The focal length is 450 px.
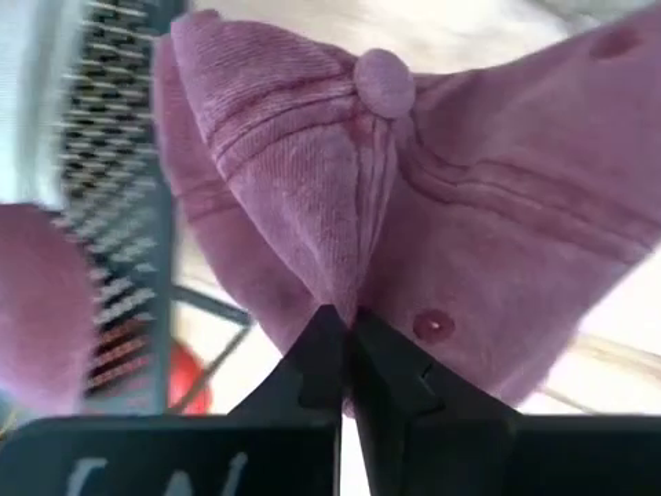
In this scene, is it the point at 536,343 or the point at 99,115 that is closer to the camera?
the point at 536,343

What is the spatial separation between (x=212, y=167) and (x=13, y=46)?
9.7cm

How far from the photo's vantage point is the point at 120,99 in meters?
0.195

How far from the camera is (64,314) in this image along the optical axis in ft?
0.706

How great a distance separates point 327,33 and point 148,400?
260 millimetres

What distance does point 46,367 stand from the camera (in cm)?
21.1

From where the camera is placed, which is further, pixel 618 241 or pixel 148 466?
pixel 618 241

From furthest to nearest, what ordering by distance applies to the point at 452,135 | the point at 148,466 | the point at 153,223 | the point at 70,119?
the point at 153,223, the point at 70,119, the point at 452,135, the point at 148,466

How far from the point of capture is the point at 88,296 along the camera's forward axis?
0.225 meters

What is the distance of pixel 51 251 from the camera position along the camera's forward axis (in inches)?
8.88

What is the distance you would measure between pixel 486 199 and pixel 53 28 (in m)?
0.159

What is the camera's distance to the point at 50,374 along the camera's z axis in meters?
0.212

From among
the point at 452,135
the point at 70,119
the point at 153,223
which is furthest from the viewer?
the point at 153,223

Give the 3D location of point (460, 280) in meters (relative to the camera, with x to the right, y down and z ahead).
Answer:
(0.033, 0.008, 0.116)

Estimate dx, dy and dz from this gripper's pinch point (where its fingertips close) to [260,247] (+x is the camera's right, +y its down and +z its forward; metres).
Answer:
(-0.023, -0.020, 0.007)

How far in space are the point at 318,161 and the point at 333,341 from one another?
46mm

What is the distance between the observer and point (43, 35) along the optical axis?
15.2 centimetres

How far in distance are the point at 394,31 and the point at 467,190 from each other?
0.194 meters

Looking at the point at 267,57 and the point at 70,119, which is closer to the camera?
the point at 267,57

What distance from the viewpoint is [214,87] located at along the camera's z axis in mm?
110

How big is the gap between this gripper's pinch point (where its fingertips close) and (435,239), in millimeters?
33

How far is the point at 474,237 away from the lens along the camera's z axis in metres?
0.119

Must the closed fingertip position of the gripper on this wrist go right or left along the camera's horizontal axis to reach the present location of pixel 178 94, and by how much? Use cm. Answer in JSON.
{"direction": "left", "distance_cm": 4.5}

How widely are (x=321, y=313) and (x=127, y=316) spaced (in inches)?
7.41

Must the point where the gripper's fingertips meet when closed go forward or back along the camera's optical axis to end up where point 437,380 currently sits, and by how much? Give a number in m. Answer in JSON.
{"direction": "back", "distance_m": 0.041}

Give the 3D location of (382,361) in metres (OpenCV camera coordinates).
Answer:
(0.009, 0.019, 0.076)

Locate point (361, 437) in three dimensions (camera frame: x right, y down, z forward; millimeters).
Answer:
(6, 37, 88)
